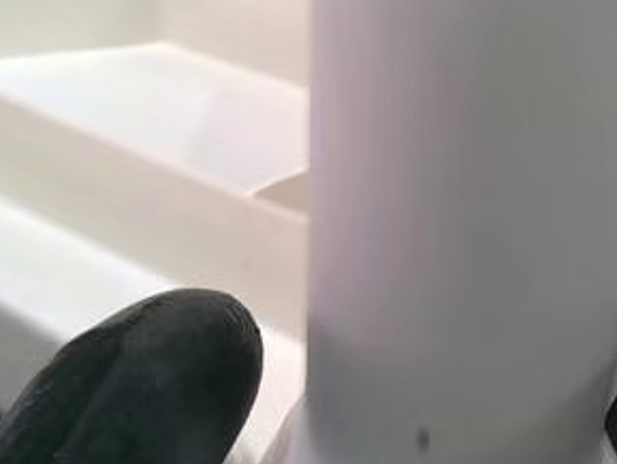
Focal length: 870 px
How far back from the lens is the surface at (528, 317) in centimetres? 7.6 centimeters
Estimate the distance from the camera to the surface at (148, 274). Give it in centimetres. 15.5 centimeters
What's the camera depth reading for the surface at (176, 60) in centimetres? 30.1 centimeters
What's the camera depth reading for the surface at (402, 80) in centimetres? 6.9 centimeters
How far is the surface at (176, 450) from me, looking through this camera in centimetres? 7.6 centimeters
Let me know the depth of the surface at (577, 334). Give it in centimetres. 7.9 centimeters
How distant is the surface at (543, 452) from the surface at (176, 60) in centimetres? 24.2 centimeters
